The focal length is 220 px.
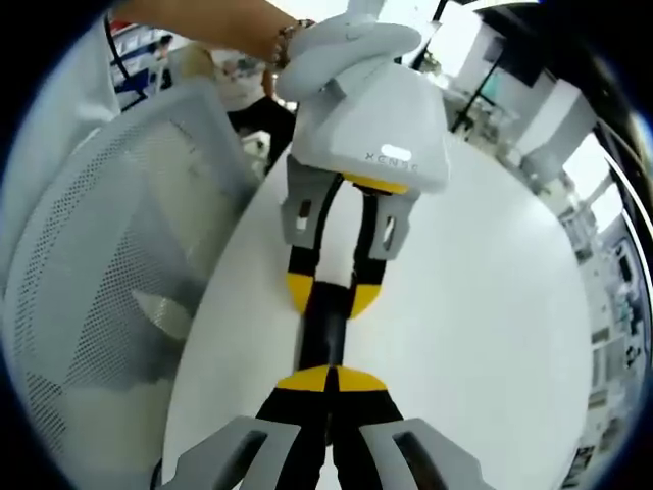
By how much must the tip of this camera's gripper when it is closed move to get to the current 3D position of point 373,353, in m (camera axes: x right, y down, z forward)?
(0.033, 0.035, 0.065)

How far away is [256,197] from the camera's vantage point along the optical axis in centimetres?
24.6

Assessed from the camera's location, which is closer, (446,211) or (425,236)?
(425,236)

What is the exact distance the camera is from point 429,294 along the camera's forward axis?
233mm

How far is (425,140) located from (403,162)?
0.014 m

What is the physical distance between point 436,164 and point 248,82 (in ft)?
3.459

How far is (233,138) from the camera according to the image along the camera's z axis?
0.209 meters

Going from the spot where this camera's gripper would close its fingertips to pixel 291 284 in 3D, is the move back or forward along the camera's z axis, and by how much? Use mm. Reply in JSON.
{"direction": "forward", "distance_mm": 44}

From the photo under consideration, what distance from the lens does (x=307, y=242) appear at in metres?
0.154

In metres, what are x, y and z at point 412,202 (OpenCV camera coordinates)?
(0.059, -0.040, 0.139)

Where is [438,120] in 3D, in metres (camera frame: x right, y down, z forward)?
(0.041, -0.053, 0.062)

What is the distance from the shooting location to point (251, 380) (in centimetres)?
16.1

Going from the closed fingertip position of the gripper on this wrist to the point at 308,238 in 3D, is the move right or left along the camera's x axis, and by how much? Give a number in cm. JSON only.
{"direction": "left", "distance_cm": 2.5}

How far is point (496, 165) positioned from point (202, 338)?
833mm

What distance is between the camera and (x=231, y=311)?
18.4 centimetres

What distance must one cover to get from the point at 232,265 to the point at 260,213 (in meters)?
0.071

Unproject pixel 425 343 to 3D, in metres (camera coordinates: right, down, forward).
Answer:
(0.106, 0.090, 0.206)

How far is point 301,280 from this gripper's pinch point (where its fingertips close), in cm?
6.6

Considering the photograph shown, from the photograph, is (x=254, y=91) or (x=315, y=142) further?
(x=254, y=91)

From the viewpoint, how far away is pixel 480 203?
35.0 centimetres

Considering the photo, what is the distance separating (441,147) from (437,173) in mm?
11

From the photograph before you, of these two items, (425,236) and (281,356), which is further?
(425,236)

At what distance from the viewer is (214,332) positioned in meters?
0.172

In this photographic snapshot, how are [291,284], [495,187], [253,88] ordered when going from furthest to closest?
1. [253,88]
2. [495,187]
3. [291,284]

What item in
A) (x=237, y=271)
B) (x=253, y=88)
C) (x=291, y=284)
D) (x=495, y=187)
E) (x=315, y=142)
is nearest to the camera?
(x=315, y=142)

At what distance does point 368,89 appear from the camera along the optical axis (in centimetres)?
5.6

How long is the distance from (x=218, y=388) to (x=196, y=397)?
0.027 meters
